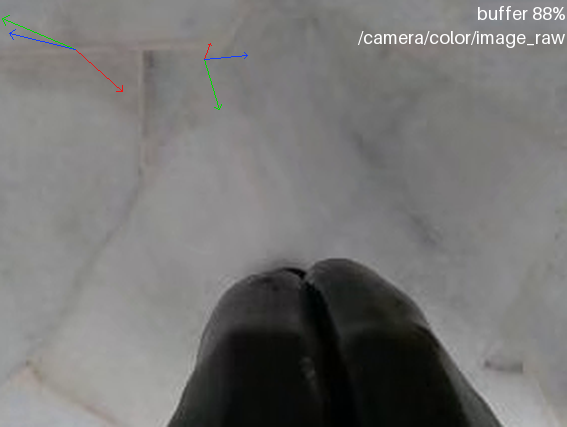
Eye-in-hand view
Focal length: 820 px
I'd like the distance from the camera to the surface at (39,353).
67.3 centimetres.
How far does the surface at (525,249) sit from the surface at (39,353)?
41.1 centimetres.
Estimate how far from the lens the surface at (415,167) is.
68.8 centimetres.
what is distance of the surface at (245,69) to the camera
69.1 centimetres.
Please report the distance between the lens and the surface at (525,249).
68.4 centimetres.
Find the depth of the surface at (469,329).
67.8 centimetres.
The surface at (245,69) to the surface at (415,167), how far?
16.3 centimetres.
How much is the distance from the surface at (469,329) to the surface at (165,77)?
32.7 centimetres.
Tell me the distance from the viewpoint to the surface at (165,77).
68.9 centimetres.
